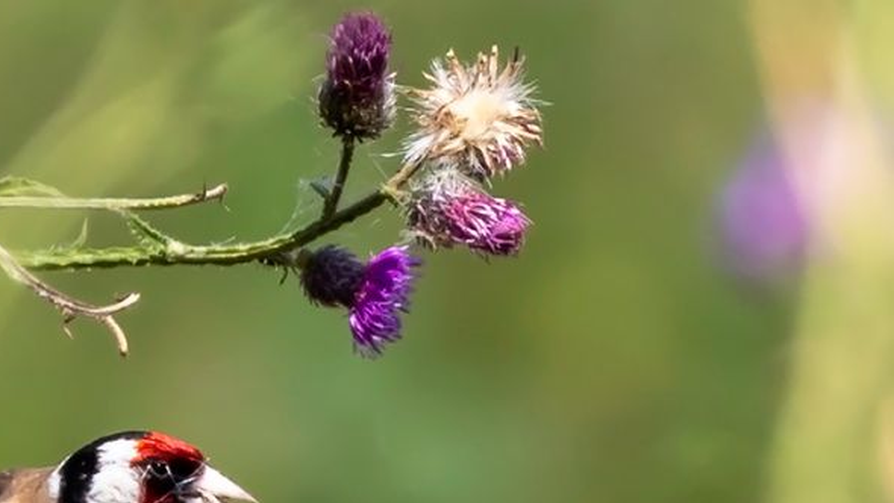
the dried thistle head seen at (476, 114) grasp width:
2.3 cm
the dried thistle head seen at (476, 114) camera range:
59.6 cm
